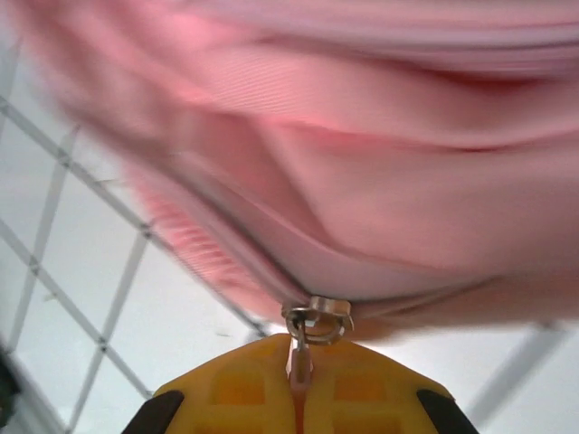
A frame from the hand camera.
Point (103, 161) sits 0.245 meters from the camera.
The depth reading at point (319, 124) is 0.156 meters.
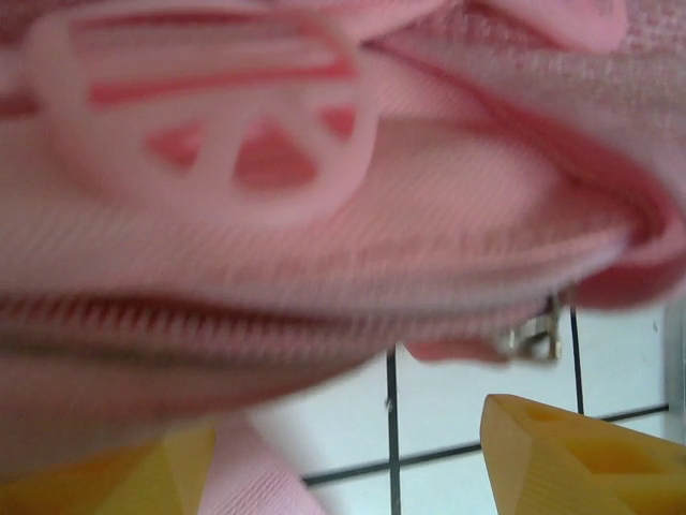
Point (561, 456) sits 0.065 meters from the camera.
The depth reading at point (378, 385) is 0.151 meters.
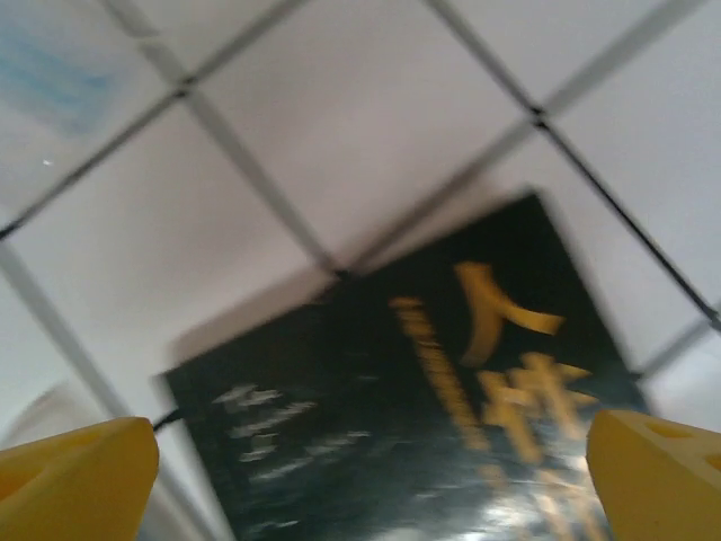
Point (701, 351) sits 0.166 meters from the camera.
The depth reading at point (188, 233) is 0.177 meters.
